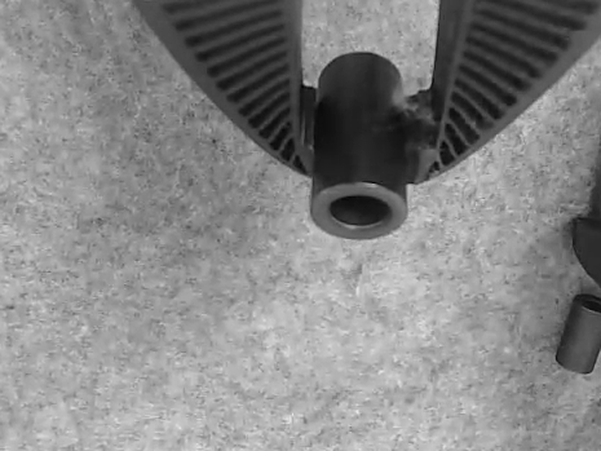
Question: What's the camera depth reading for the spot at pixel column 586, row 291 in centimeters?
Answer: Along the camera's viewing axis, the spot at pixel column 586, row 291 is 27.2 cm out.

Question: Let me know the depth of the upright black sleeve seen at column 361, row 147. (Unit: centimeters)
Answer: The z-distance from the camera to the upright black sleeve seen at column 361, row 147 is 10.7 cm.

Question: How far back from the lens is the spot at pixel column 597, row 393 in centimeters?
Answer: The spot at pixel column 597, row 393 lies at roughly 29.6 cm from the camera.

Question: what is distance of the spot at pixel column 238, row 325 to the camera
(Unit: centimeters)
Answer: The z-distance from the camera to the spot at pixel column 238, row 325 is 26.3 cm.

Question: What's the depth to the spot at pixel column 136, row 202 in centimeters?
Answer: In camera coordinates, the spot at pixel column 136, row 202 has a depth of 24.0 cm.

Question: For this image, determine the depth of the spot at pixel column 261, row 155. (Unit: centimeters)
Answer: The estimated depth of the spot at pixel column 261, row 155 from the camera is 23.6 cm.

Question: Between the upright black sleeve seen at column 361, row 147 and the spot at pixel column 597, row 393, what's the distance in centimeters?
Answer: As the crow flies, the upright black sleeve seen at column 361, row 147 to the spot at pixel column 597, row 393 is 26.0 cm.

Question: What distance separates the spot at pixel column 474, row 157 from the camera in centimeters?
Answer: The spot at pixel column 474, row 157 has a depth from the camera of 24.3 cm.

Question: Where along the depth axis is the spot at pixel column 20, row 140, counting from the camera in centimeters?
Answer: The image puts the spot at pixel column 20, row 140 at a depth of 22.8 cm.

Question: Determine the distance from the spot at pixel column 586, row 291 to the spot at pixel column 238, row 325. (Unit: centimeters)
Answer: Measured in 3D, the distance from the spot at pixel column 586, row 291 to the spot at pixel column 238, row 325 is 16.5 cm.

